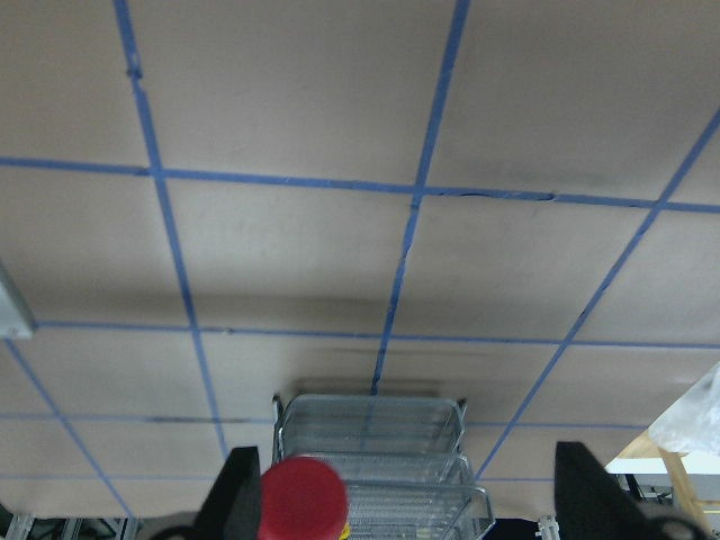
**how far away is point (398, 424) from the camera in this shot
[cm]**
Estimated at 81.4 cm.

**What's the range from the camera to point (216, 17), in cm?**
37.3 cm, roughly.

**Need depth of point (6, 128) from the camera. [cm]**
43.7 cm or so.

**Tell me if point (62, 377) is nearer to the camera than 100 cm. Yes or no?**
yes

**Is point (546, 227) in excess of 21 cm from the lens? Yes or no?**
yes

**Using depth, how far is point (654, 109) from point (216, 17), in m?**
It comes to 0.355 m.

